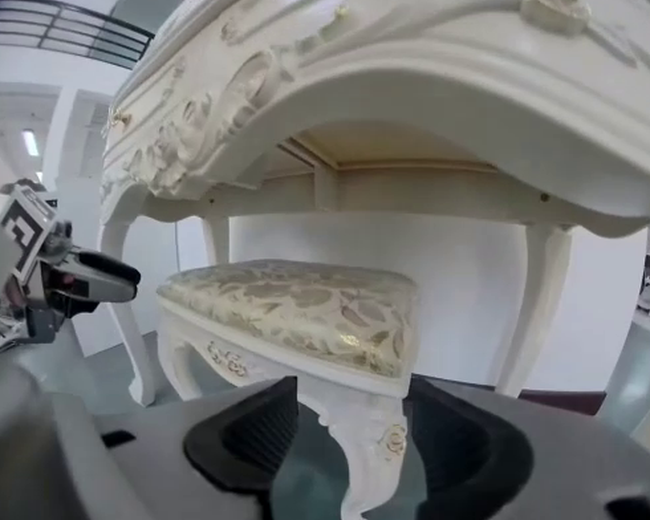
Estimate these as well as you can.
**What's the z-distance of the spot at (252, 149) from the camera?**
0.124 m.

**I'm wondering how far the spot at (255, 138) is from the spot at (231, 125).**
0.017 m.

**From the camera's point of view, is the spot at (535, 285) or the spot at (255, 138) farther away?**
The spot at (535, 285).

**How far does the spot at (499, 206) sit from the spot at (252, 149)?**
0.385 m.

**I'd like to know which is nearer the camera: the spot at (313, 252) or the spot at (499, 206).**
The spot at (499, 206).

